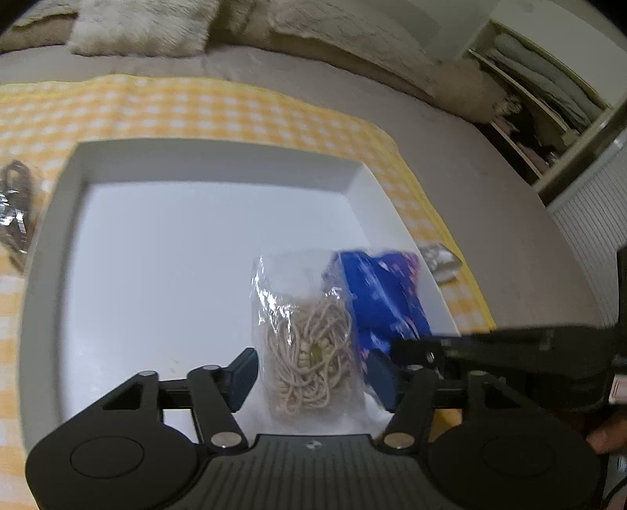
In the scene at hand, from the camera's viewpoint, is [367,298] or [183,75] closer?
[367,298]

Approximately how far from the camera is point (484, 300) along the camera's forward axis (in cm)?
37.2

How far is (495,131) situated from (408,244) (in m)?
1.311

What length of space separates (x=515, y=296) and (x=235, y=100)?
22.83 inches

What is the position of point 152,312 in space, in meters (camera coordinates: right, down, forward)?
(-0.115, 0.018, 0.188)

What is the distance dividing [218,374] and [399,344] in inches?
4.31

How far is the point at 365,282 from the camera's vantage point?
0.207 meters

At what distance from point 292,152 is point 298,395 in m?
0.240

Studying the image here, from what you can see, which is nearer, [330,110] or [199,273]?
[199,273]

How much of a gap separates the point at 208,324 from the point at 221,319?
0.037ft

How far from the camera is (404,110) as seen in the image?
2.368 ft

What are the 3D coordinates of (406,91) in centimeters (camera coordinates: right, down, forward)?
(34.5, -71.4, 85.4)

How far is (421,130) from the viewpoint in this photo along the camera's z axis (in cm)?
67.8

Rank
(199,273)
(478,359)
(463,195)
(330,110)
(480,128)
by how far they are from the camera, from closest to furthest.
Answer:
1. (478,359)
2. (199,273)
3. (330,110)
4. (463,195)
5. (480,128)

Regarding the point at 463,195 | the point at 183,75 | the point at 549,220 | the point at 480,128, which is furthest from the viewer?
the point at 480,128

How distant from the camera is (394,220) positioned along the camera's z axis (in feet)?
0.960

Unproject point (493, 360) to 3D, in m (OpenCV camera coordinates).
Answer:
(0.079, 0.032, 0.108)

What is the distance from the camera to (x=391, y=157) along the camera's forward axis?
0.489 meters

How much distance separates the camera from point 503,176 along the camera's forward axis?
84.3 cm

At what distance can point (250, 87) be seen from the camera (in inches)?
16.61

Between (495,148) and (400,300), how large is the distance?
4.340 feet

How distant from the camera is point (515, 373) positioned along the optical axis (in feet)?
0.327

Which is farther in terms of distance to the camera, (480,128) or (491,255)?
(480,128)
